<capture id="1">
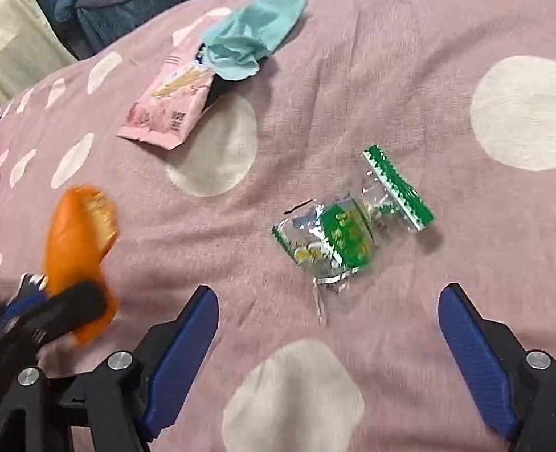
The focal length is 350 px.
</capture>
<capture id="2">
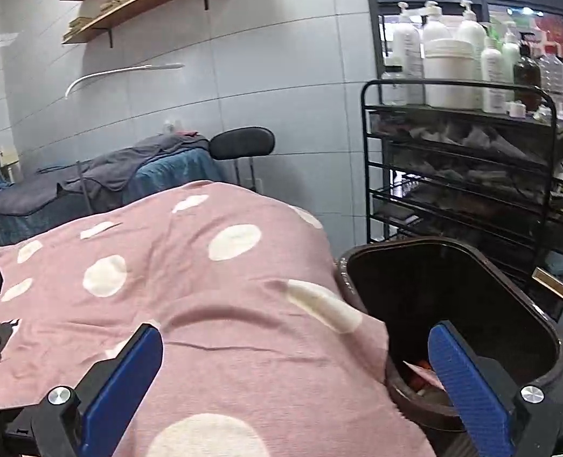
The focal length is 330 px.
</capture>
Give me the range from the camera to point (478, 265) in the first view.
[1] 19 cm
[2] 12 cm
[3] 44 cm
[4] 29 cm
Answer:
[2]
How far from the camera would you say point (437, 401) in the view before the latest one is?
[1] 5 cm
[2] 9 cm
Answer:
[2]
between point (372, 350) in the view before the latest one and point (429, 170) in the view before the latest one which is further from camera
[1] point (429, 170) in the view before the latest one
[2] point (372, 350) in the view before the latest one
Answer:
[1]
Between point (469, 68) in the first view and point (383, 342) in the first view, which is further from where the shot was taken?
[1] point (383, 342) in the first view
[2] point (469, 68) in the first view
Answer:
[2]
